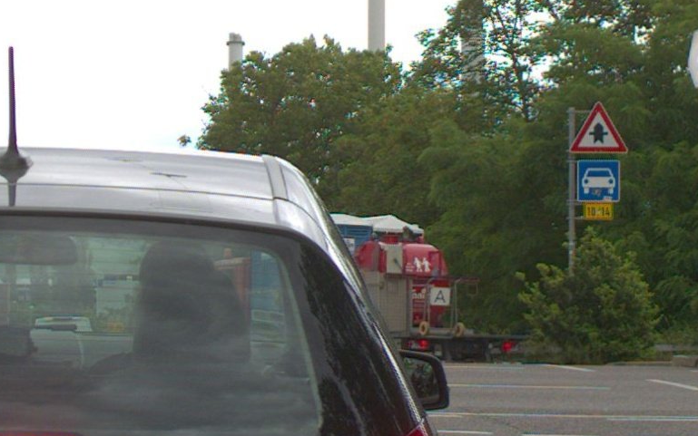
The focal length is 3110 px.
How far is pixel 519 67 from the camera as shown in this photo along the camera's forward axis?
75.4 metres

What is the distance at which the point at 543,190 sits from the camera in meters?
61.9

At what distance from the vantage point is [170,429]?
5100 mm

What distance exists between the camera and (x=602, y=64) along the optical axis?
6198cm

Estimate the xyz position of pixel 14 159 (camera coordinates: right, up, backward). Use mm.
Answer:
(-653, 112, -6041)

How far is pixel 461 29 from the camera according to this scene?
75933 mm

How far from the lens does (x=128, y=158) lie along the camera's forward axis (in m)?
5.93

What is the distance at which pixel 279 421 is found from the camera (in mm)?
5478

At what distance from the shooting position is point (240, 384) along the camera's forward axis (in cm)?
515

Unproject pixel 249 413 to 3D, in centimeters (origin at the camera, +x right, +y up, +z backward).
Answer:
(-18, -35, -559)

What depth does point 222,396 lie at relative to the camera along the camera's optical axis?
5197 millimetres
